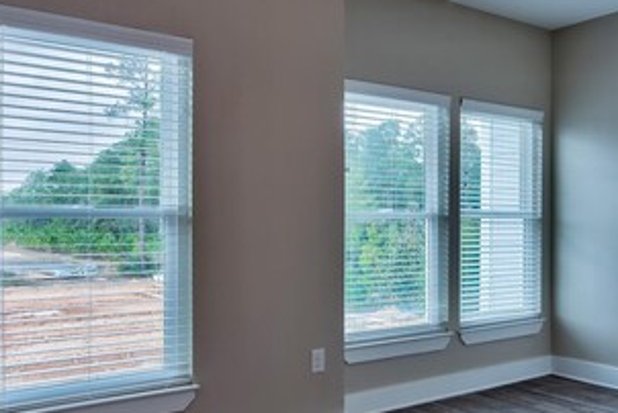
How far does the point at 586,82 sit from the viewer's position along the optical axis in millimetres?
4661

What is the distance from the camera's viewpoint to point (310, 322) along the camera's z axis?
3512mm

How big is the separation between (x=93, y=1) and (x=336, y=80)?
1.25 m

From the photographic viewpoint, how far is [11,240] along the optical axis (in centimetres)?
283

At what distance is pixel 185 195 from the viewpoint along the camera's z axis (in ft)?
10.4

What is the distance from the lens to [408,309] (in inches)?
166

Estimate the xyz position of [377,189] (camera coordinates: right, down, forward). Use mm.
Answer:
(444, -107, 4090)

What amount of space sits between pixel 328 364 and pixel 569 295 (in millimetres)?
2230

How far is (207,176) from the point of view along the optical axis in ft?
10.6

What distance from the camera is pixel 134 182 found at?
3088 millimetres

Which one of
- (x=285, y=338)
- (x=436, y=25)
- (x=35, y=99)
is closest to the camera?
(x=35, y=99)

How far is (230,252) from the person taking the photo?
3.29 meters

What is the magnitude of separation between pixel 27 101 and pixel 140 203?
1.97ft

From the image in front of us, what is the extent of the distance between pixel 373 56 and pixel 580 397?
266 centimetres

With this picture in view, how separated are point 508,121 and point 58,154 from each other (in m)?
3.12

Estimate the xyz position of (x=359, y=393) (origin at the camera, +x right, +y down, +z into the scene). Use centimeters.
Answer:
(32, 116, 398)

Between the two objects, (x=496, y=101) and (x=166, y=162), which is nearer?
(x=166, y=162)

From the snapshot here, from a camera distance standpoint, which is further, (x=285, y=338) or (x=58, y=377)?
(x=285, y=338)

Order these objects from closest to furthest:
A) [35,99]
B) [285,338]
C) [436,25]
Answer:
[35,99]
[285,338]
[436,25]

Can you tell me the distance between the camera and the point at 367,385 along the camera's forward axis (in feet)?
13.2

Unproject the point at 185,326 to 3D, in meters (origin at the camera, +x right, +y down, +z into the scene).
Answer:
(-0.56, 0.57, 3.18)

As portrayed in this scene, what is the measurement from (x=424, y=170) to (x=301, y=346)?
4.99 feet

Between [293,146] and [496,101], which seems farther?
[496,101]
